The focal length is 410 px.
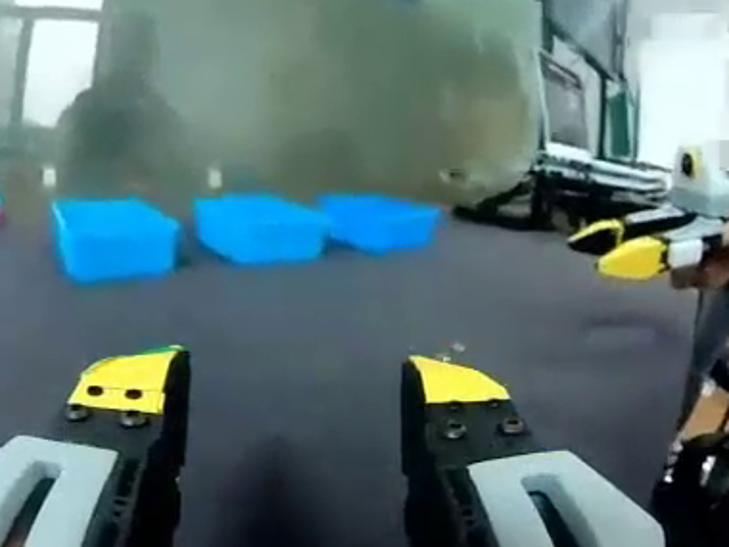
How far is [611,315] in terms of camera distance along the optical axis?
36.7 cm

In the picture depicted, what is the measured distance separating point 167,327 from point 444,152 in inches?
35.91

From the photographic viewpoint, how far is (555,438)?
0.656 feet

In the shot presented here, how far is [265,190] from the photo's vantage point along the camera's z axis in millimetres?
741

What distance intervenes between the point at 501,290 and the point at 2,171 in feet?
2.324

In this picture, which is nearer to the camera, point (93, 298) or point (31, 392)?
point (31, 392)

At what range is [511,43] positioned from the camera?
44.68 inches

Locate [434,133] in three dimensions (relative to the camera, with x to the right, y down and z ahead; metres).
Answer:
(0.187, -0.350, 0.994)

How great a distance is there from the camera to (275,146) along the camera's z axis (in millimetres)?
724

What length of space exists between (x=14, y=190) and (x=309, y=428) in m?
0.587

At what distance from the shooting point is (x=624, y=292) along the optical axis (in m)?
0.433

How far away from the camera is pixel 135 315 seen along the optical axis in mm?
288

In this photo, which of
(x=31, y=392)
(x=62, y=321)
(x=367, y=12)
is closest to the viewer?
(x=31, y=392)

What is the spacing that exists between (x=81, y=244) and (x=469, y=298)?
1.234 feet

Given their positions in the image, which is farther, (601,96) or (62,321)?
(601,96)

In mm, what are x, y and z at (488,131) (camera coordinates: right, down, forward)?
(389, -413, 1154)

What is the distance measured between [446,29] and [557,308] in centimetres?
85.3

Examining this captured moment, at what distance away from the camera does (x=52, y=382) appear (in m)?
0.182

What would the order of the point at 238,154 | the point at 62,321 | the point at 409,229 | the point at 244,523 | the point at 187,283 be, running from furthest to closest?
the point at 238,154 > the point at 409,229 > the point at 187,283 > the point at 62,321 > the point at 244,523

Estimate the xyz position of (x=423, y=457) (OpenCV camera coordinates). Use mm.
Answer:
(13, 39, 79)

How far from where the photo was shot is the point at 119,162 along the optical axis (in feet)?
1.796

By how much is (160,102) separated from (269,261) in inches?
13.90
